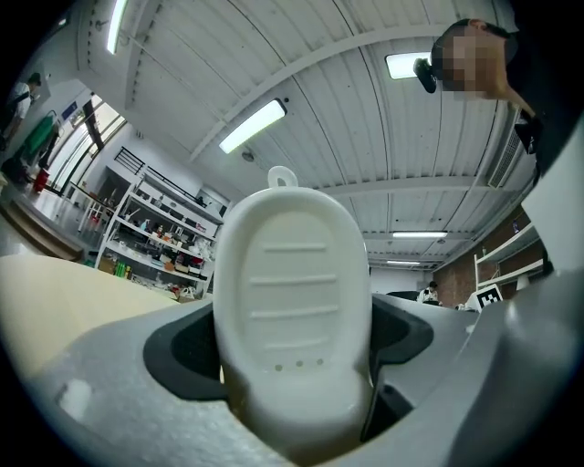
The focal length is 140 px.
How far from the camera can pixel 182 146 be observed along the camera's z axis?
6.822 ft

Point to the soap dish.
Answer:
(292, 309)

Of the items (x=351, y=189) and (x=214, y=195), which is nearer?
(x=351, y=189)

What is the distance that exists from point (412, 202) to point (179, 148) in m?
4.631

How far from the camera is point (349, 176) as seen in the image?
2.051m

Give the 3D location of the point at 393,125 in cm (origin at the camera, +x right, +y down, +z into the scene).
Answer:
(112.6, -115.9, 111.4)

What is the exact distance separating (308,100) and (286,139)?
626 mm

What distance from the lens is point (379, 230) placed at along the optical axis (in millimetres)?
3234

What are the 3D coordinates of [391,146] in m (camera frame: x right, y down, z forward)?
(1.224, -1.032, 1.354)

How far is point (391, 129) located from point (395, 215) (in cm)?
193.9

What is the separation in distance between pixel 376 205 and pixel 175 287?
398.1cm

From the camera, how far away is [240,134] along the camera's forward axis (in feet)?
4.581

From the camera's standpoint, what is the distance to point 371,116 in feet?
3.695

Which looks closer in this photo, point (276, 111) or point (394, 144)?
point (276, 111)

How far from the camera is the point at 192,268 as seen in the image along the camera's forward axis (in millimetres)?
2026

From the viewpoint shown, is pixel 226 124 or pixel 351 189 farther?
pixel 351 189

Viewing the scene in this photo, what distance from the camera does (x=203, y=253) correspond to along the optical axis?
7.253 feet

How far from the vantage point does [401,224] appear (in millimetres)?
2748
